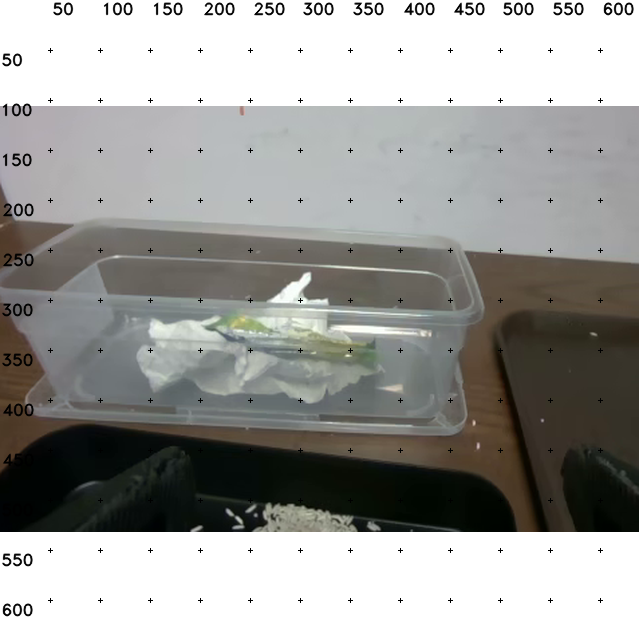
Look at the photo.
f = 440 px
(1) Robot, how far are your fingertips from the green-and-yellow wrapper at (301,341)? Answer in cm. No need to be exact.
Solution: I estimate 19 cm.
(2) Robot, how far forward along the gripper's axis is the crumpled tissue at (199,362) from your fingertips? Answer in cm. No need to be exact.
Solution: 18 cm forward.
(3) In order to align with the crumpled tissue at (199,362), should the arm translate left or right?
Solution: Should be left.
